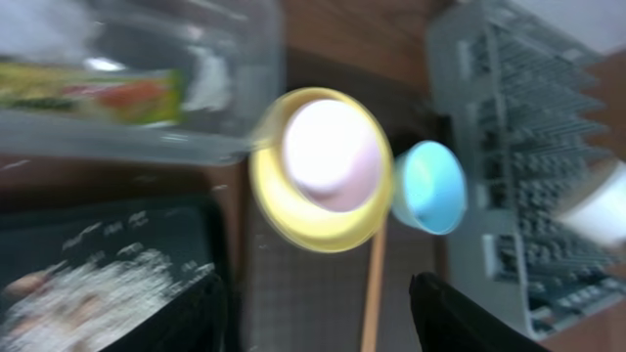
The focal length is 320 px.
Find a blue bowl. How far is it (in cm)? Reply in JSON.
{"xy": [428, 206], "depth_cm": 44.2}
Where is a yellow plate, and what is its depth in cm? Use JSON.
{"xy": [327, 231], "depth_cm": 36.2}
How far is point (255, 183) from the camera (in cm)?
31.6
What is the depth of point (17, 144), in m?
0.232
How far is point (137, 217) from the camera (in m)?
0.268
